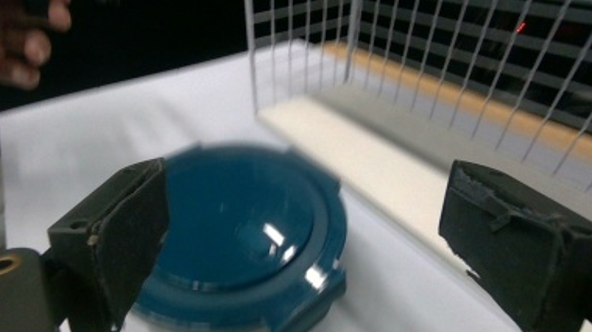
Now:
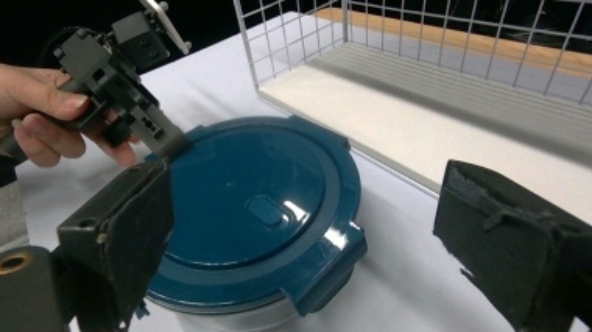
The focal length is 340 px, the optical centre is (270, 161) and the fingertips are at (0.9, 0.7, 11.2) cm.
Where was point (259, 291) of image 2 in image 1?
[240, 317]
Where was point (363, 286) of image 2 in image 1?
[337, 325]
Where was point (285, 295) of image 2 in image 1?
[265, 324]
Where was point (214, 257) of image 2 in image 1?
[198, 278]
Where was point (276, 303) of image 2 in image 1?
[254, 330]
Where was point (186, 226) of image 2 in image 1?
[175, 244]
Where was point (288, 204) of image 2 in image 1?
[277, 236]
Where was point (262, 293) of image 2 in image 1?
[243, 319]
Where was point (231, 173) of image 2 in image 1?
[224, 198]
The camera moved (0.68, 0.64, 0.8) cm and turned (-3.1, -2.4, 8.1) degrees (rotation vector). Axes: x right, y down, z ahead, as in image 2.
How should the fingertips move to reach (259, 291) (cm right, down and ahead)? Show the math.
In image 1: (240, 317)
Lens distortion: small
With the camera's turn undone = (240, 317) rotated by (3.1, 2.4, -8.1) degrees = (275, 297)
Parallax in x = 275 - 259 = 16 px
Pixels from centre = 275 - 270 = 5 px
Depth = (focal length × move right - pixels from centre × move ahead) / parallax = (340 × 0.68 - 5 × 0.8) / 16 = (231.2 - 4) / 16 = 227.2 / 16 = 14.2 cm
Right of the camera = (x - centre x) × depth / focal length = (259 - 270) × 14.2 / 340 = -0.5 cm
Down from the camera = (y - centre y) × depth / focal length = (291 - 161) × 14.2 / 340 = 5.4 cm
Offset = (right, down, depth) - fingertips = (-0.5, 5.4, 14.2) - (0.9, 0.7, 11.2) = (-1.4, 4.7, 3.0) cm
Between the fingers? no
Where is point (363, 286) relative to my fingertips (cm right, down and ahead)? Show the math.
In image 1: (337, 325)
Lens distortion: small
With the camera's turn undone = (337, 325) rotated by (3.1, 2.4, -8.1) degrees = (371, 293)
Parallax in x = 371 - 363 = 8 px, too small to triangulate
Depth ≈ 21.1 cm
Right of the camera = (x - centre x) × depth / focal length = (363 - 270) × 21.1 / 340 = 5.8 cm
Down from the camera = (y - centre y) × depth / focal length = (286 - 161) × 21.1 / 340 = 7.8 cm
Offset = (right, down, depth) - fingertips = (5.8, 7.8, 21.1) - (0.9, 0.7, 11.2) = (4.9, 7.1, 9.9) cm
Between the fingers? no
